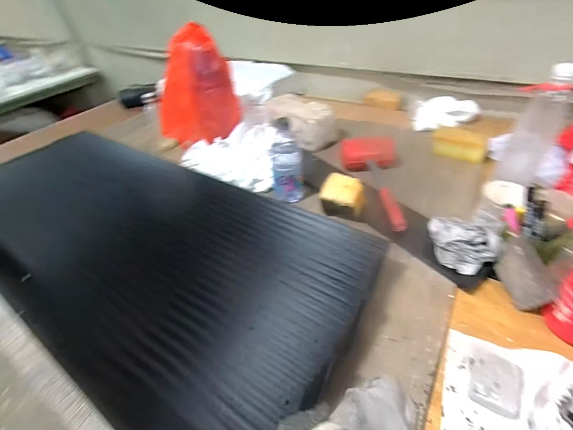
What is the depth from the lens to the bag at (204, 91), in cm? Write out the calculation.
Edges: (191, 21), (191, 145)
Physical size across the view ≈ 32.2 cm
Size in pixels = 145 - 21 = 124 px
Focal length ≈ 300 px
Distance from the camera = focal length · physical size / size in pixels = 300 · 32.2 / 124 = 77.9 cm
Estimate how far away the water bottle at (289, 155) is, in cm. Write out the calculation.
Edges: (283, 117), (291, 203)
Physical size across the view ≈ 19.5 cm
Size in pixels = √((291 - 283)² + (203 - 117)²) = 86 px
Distance from the camera = focal length · physical size / size in pixels = 300 · 19.5 / 86 = 68.0 cm
